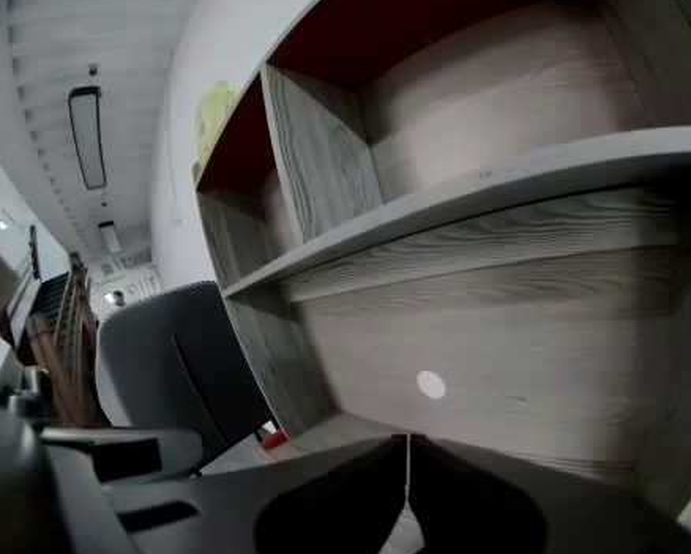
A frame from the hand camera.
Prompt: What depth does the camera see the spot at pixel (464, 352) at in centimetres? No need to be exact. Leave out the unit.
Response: 26

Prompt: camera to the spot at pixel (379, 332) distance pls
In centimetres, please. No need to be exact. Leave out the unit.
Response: 36

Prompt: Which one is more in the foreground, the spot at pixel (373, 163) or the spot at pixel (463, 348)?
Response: spot at pixel (463, 348)

